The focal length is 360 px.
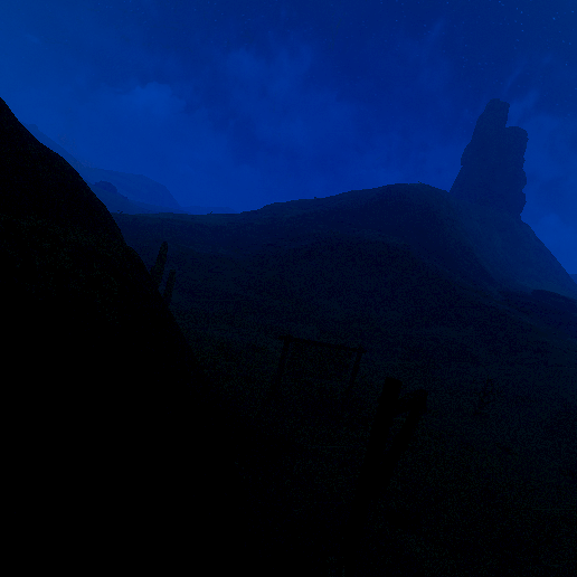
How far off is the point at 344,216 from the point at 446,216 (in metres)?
15.7

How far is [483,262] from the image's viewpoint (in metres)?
53.3

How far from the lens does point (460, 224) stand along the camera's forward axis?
54.5 m

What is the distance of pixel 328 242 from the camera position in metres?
38.6

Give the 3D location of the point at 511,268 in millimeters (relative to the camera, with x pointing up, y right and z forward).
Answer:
(3510, 39921, 62683)

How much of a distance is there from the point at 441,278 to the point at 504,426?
21.6m

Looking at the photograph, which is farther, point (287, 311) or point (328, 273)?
point (328, 273)

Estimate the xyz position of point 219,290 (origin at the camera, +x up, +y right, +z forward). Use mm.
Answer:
(-149, -5856, 30760)

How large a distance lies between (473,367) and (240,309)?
57.4ft

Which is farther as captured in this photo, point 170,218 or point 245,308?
point 170,218

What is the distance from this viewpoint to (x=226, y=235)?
161 feet

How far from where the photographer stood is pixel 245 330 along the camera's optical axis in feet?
74.9

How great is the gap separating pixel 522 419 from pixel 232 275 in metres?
25.5

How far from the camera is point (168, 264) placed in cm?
3583

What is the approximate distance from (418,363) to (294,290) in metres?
12.8

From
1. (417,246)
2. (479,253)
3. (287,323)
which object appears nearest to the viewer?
(287,323)

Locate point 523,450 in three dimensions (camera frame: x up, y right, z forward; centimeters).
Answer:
(-601, 875, 1288)

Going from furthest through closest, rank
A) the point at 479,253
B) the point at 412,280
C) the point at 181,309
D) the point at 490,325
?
the point at 479,253, the point at 412,280, the point at 490,325, the point at 181,309

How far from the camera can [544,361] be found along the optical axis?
24.4 metres

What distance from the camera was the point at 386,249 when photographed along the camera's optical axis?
37.4 metres

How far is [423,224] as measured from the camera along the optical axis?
4824 centimetres

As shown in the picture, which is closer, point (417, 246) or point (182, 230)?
point (417, 246)

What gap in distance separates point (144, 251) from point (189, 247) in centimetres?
536
